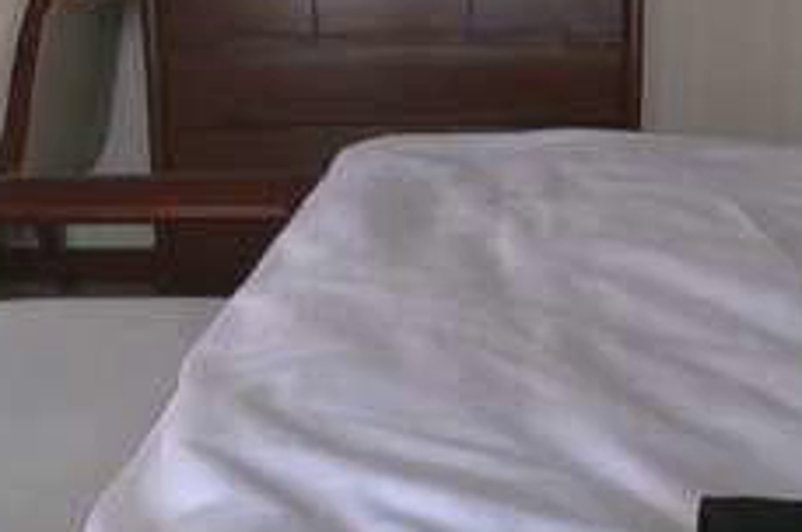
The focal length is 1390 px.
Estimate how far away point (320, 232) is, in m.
1.276
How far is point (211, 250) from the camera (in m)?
3.269
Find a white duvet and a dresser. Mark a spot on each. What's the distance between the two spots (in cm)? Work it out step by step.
White duvet: pixel (432, 460), depth ≈ 65.7 cm
Dresser: pixel (292, 50), depth ≈ 319.7 cm
Gap in the image plane ≈ 78.1 cm
Depth gap = 319.7 - 65.7 = 254.0 cm
Distance = √(gap in the image plane² + depth gap²) = √(78.1² + 254.0²) = 265.7 cm
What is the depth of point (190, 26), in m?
3.183
